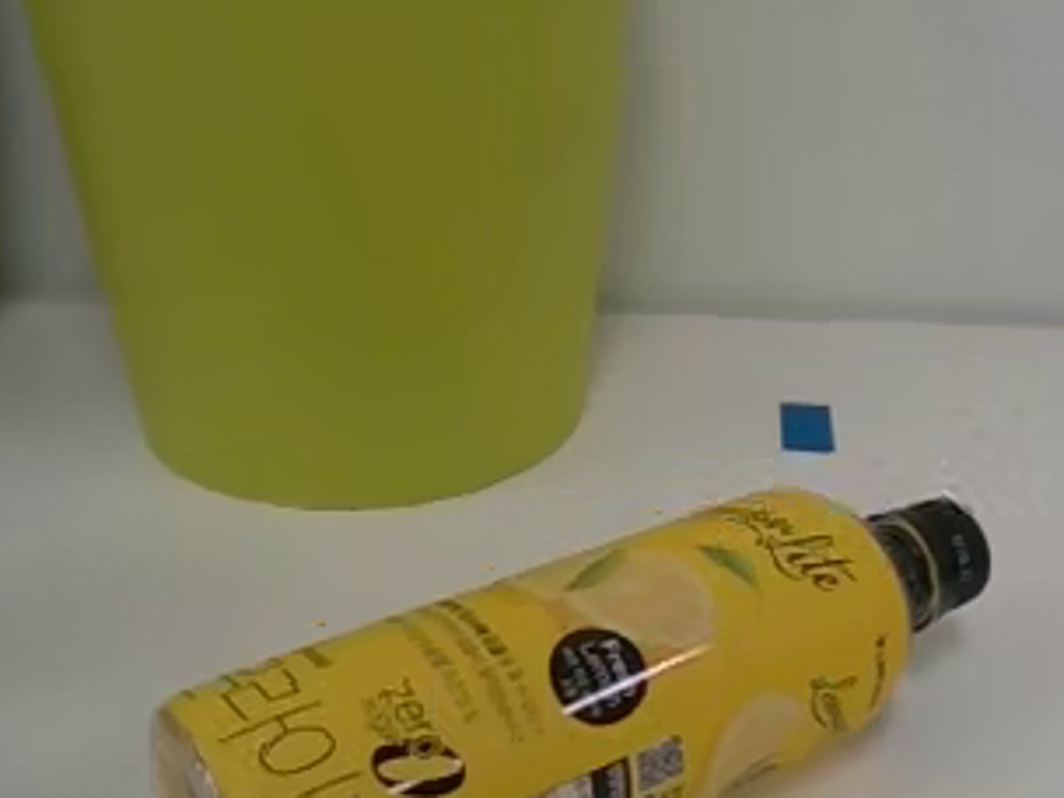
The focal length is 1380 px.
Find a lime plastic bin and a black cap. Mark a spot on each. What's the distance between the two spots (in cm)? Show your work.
Lime plastic bin: pixel (330, 68), depth ~ 35.5 cm
Black cap: pixel (939, 558), depth ~ 35.1 cm
Offset in the image plane ~ 20.2 cm
Depth offset = 35.5 - 35.1 = 0.4 cm
Distance = sqrt(offset in the image plane**2 + depth offset**2) = sqrt(20.2**2 + 0.4**2) = 20.2 cm
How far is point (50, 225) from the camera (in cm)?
56.1
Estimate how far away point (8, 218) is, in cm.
55.8
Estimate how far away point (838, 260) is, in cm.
58.0
